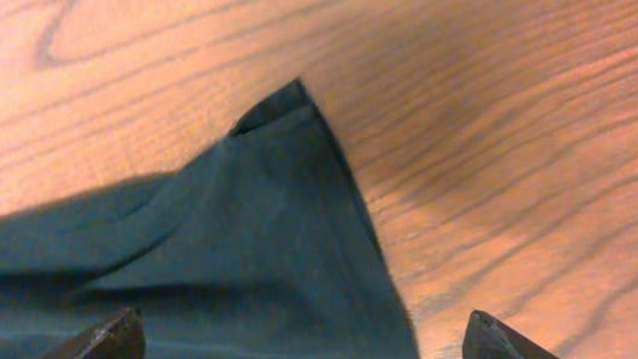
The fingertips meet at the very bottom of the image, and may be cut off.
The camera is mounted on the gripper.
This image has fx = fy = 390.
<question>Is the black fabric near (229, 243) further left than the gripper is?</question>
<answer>yes</answer>
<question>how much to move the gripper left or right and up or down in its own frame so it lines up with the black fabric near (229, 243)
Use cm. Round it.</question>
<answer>Move the gripper 4 centimeters left and 4 centimeters down.</answer>
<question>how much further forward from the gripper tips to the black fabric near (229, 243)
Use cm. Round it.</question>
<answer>That'd be 10 centimeters.</answer>
